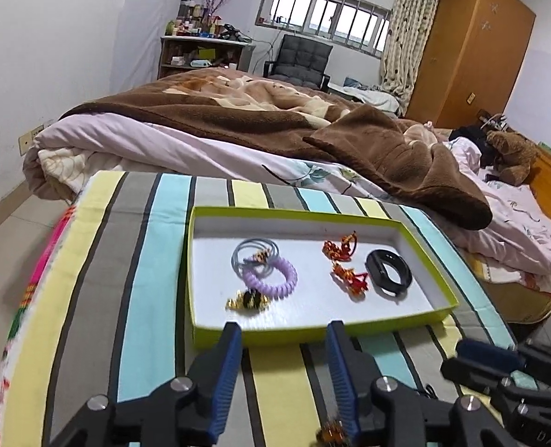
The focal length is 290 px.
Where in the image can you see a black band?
(389,271)

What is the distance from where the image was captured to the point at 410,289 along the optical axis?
1.037 ft

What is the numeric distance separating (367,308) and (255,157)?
0.410m

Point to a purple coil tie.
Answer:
(270,280)

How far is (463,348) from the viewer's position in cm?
17.0

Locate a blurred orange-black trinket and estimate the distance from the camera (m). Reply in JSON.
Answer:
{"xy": [333, 441], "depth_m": 0.147}

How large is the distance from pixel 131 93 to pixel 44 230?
0.718 m

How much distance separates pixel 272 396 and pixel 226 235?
18.2cm

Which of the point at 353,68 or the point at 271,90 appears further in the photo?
the point at 353,68

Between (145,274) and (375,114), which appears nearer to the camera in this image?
(145,274)

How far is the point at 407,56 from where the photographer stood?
81.27 inches

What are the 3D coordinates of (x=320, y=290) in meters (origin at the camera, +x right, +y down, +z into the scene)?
(0.046, 0.068, 0.281)

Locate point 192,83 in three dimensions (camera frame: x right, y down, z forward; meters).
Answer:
(-0.305, -0.525, 0.939)

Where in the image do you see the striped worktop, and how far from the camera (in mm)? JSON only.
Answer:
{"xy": [100, 308], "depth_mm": 204}

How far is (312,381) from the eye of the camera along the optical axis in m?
0.201

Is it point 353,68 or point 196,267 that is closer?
point 196,267

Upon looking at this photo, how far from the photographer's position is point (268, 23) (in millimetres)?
2228

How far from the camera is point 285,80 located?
213.9 centimetres

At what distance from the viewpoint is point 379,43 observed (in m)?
2.230

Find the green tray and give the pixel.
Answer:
(324, 335)

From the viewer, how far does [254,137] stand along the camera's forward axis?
74.5 centimetres

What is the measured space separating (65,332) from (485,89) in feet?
8.143
